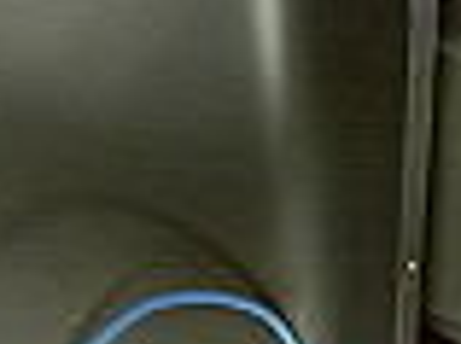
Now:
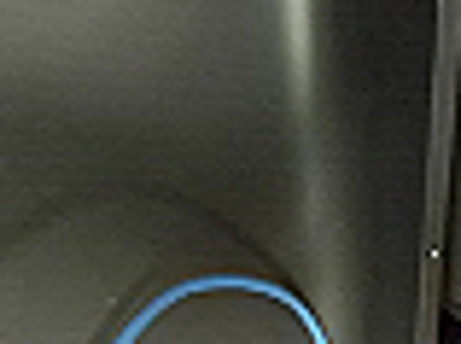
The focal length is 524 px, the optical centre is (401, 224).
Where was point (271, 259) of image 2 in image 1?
[245, 273]
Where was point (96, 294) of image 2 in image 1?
[61, 310]
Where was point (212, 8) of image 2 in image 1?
[182, 17]
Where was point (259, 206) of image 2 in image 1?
[233, 218]
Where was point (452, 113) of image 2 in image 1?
[428, 123]
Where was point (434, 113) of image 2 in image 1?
[410, 123]
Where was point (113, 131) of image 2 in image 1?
[78, 142]
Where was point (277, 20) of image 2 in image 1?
[249, 28]
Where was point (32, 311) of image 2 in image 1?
out of view
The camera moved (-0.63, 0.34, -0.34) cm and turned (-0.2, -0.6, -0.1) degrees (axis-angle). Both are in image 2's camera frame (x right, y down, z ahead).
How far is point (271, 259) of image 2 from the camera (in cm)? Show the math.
Same point in image 1: (245, 273)
Lens distortion: small
Corrected for the turn = (245, 273) rotated by (0.2, 0.6, 0.1) degrees = (251, 271)
Parallax in x = 251 - 271 = -20 px
Pixels from centre = 251 - 401 = -150 px
Depth = (focal length * move right - pixels from centre * move ahead) / parallax = (524 * (-0.63) - (-150) * (-0.34)) / (-20) = (-330.12 - 51) / (-20) = -381.12 / (-20) = 19.1 cm
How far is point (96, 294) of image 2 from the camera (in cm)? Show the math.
Same point in image 1: (61, 310)
Lens distortion: small
Corrected for the turn = (61, 310) rotated by (0.2, 0.6, 0.1) degrees = (69, 307)
Parallax in x = 69 - 96 = -27 px
Pixels from centre = 69 - 401 = -332 px
Depth = (focal length * move right - pixels from centre * move ahead) / parallax = (524 * (-0.63) - (-332) * (-0.34)) / (-27) = (-330.12 - 112.88) / (-27) = -443 / (-27) = 16.4 cm
